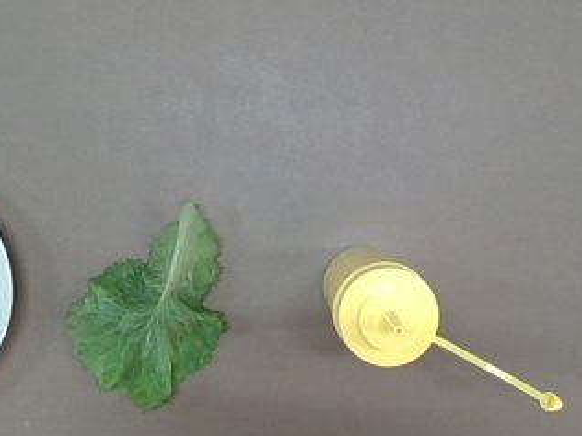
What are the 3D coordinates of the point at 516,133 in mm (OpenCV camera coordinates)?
(185, -69, 592)

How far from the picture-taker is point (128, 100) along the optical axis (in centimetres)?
59.1

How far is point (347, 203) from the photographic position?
593 mm

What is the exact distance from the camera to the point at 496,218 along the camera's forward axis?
593mm

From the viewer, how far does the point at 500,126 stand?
59.2 centimetres

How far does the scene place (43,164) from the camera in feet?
1.941

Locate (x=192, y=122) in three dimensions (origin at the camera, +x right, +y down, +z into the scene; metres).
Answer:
(-0.081, -0.078, 0.591)

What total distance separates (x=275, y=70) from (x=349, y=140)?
83 mm

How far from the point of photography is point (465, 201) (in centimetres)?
59.3

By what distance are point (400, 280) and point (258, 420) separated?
23.5cm

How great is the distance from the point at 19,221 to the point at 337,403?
0.308 meters

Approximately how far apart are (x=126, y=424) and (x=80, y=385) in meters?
0.051

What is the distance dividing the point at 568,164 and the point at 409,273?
0.237m

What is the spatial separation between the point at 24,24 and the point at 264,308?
1.004 ft

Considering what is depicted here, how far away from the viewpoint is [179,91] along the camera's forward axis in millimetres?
591

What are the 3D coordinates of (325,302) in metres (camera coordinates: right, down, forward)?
(0.028, 0.071, 0.594)

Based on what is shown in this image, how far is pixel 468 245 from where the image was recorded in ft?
1.946

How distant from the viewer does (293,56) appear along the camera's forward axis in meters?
0.590
